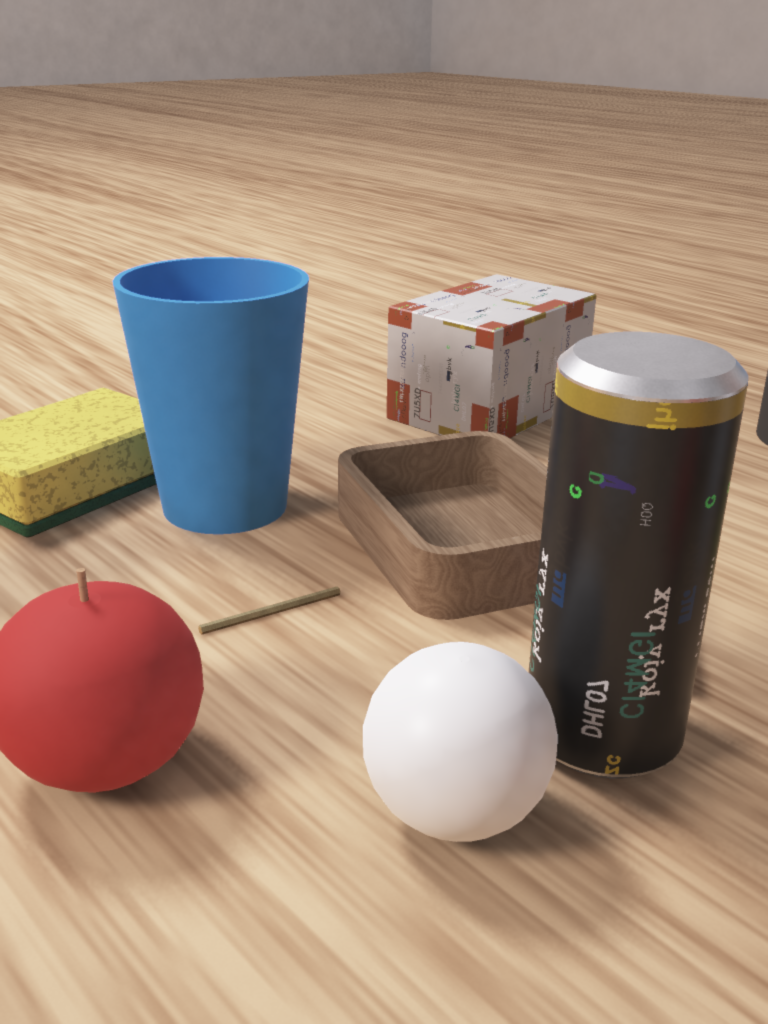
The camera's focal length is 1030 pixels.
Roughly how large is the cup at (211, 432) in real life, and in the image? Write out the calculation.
True span ≈ 13.2 cm
Edges: (211, 257), (211, 533)
Span in the image = 533 − 257 = 276 px
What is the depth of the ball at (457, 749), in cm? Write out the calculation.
True span ≈ 5.4 cm
Edges: (429, 835), (491, 649)
Span in the image = √((491 − 429)² + (835 − 649)²) = 196 px
Distance = focal length × true span / span in the image = 1030 × 5.4 / 196 = 28.4 cm
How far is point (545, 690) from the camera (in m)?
0.328
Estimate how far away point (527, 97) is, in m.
2.838
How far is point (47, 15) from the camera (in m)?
2.894
